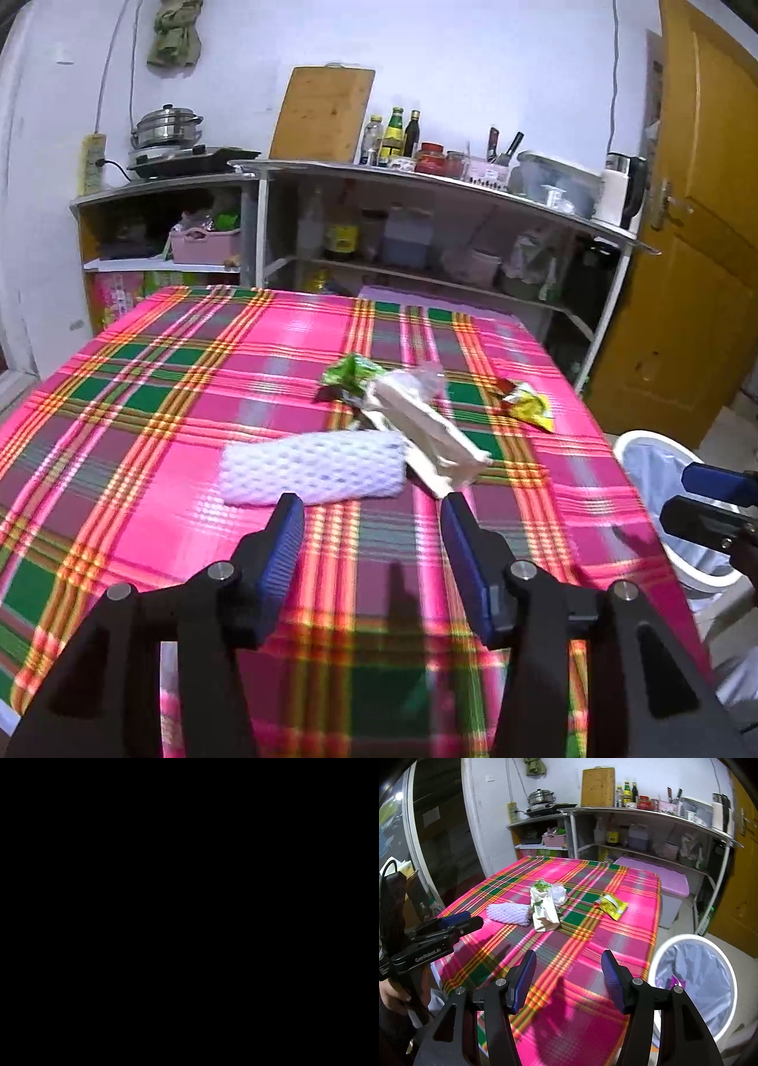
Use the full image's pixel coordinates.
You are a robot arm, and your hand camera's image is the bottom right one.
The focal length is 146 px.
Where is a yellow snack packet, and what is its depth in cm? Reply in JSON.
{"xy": [612, 905], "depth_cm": 26.7}
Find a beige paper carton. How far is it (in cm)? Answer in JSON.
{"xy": [545, 912], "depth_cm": 25.3}
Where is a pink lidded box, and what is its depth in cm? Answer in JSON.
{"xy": [663, 877], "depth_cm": 75.5}
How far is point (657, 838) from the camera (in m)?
0.899
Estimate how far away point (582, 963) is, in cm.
20.5
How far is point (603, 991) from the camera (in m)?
0.168
